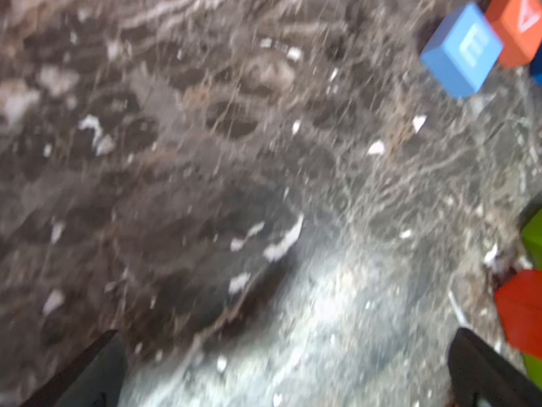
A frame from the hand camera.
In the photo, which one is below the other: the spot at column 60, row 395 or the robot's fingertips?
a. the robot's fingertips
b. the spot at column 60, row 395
b
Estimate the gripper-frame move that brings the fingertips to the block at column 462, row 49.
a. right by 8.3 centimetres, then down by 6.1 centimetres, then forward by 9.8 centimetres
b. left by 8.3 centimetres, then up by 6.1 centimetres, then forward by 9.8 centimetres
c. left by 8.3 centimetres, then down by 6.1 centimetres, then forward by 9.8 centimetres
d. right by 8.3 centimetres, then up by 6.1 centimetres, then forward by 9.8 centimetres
d
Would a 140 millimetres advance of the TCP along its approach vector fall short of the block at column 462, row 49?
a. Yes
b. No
b
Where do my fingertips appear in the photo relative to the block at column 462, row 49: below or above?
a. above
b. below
b
